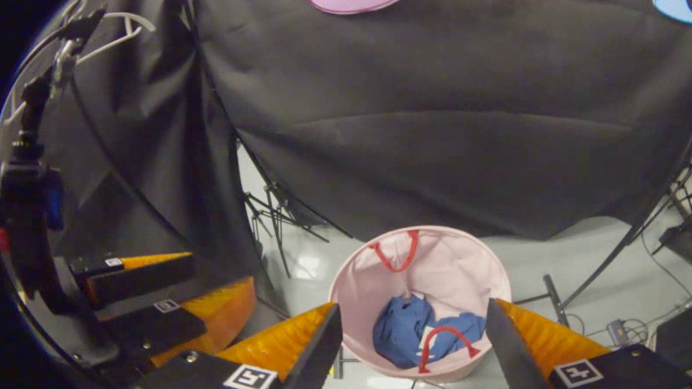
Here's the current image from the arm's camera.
Is it the case that the hamper at pixel (479, 269) lies farther from the camera than the point at (230, 216)?
=> No.
Judge whether the point at (339, 243) lies more than 2000 millimetres away from the camera.
=> No.
Is the point at (530, 47) further away from the camera than the point at (285, 150)?
=> No.
Between the point at (329, 259) and the point at (291, 337), which is nearer the lens?
=> The point at (291, 337).
what depth is the point at (508, 133) at
Use mm. A rough figure will do.
=> 563 millimetres.
Please compute the straight-line distance between the point at (285, 150) and the hamper at pixel (479, 269). Use mm. A rough figure will do.
=> 661 millimetres.
